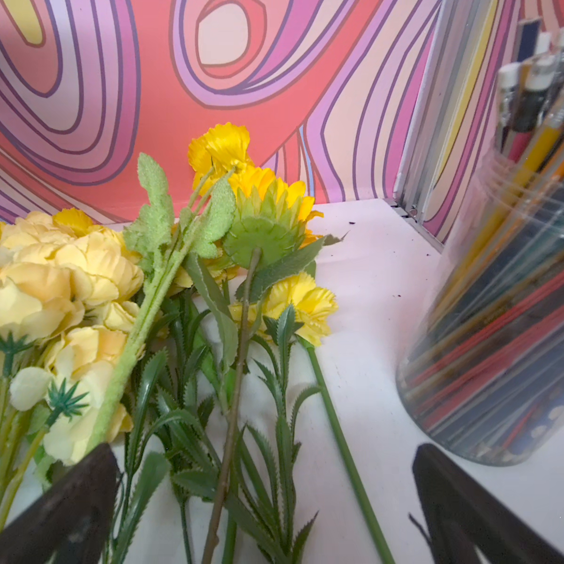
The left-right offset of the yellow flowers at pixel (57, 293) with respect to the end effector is 11.1 cm to the left.
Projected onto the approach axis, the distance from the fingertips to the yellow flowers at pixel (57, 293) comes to 8.4 cm.
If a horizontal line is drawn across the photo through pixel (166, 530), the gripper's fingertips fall above it.
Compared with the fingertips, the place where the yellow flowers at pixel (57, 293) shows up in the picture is higher.
